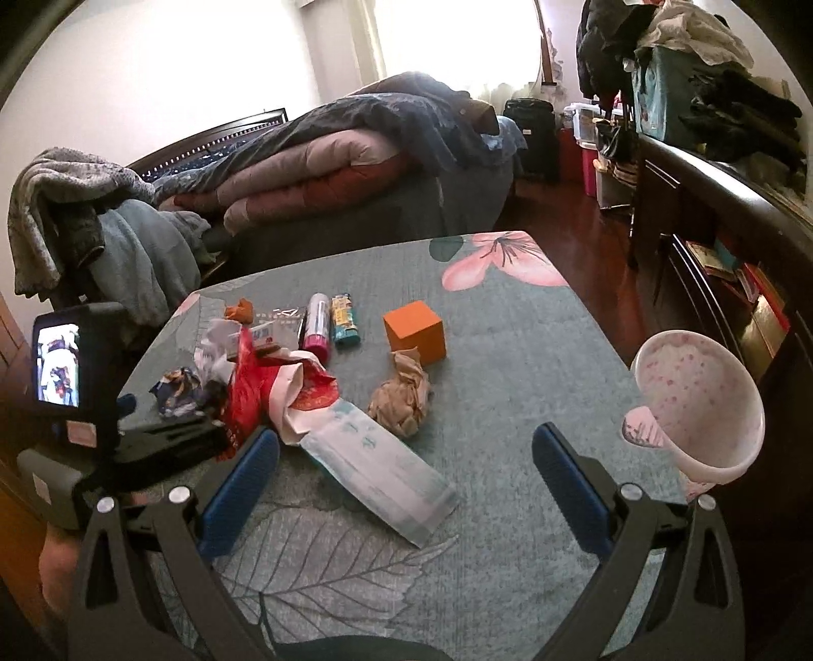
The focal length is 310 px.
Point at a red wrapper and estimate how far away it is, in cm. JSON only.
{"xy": [254, 387], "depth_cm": 18.3}
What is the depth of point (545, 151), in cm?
209.6
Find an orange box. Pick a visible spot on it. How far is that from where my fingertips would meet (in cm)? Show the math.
Where the fingertips would meet: pixel (410, 424), depth ~ 12.9 cm
Orange box: pixel (414, 331), depth ~ 22.2 cm
Forward = object depth - fingertip depth = 22.2 - 12.9 = 9.3 cm
Right of the fingertips ~ 0.4 cm
Down from the fingertips ~ -4.1 cm
Total distance = sqrt(forward**2 + right**2 + down**2) = sqrt(9.3**2 + 0.4**2 + (-4.1)**2) = 10.2 cm
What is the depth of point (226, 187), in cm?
71.0
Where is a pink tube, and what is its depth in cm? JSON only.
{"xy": [316, 326], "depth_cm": 27.5}
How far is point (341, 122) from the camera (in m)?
0.51
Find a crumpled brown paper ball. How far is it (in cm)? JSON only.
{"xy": [402, 397], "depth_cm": 18.5}
